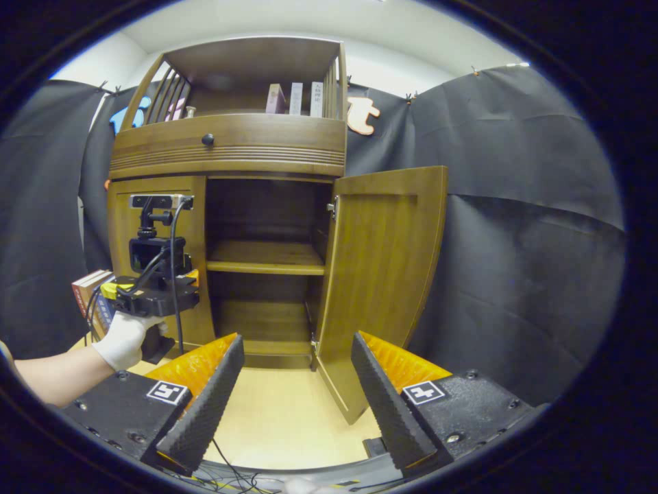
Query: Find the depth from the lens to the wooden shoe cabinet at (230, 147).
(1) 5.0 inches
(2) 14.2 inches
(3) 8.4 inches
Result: 2
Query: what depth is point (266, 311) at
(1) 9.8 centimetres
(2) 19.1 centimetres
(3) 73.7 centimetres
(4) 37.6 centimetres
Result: 3
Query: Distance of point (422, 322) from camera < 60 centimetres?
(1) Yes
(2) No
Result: 2
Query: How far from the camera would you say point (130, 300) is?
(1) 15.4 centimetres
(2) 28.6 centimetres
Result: 1
